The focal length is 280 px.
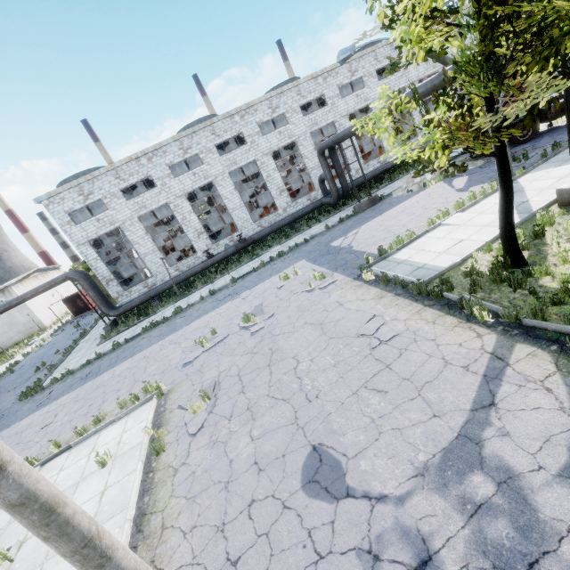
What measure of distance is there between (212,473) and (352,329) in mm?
4954

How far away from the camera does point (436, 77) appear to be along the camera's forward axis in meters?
10.7

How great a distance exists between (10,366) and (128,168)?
22535 mm

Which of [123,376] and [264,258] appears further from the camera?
[264,258]

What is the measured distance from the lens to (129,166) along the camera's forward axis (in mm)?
24031

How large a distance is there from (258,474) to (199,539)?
4.41ft

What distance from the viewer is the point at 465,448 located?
433cm

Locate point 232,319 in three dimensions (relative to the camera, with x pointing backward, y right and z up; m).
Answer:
(-13.26, -2.47, -1.60)

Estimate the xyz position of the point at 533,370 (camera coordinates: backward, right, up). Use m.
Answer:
(-4.91, 4.29, -1.47)

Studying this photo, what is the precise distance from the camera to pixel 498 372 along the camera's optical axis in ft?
16.9

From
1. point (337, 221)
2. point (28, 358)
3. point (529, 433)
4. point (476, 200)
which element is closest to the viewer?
point (529, 433)

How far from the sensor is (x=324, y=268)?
13.7 m

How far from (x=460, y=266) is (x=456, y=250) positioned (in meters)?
1.21

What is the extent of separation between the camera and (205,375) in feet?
32.1

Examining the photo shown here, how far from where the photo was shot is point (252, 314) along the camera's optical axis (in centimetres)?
1181

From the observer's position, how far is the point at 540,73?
474cm

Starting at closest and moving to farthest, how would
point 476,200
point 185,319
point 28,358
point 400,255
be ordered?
point 400,255 → point 476,200 → point 185,319 → point 28,358

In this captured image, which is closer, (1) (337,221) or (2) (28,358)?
(1) (337,221)

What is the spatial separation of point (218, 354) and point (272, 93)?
2508 centimetres

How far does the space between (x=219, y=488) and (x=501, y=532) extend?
460 cm

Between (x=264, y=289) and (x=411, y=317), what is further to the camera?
(x=264, y=289)

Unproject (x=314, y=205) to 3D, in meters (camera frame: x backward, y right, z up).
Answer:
(-25.02, 2.62, 7.00)

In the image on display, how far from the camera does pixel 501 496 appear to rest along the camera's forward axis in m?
3.67
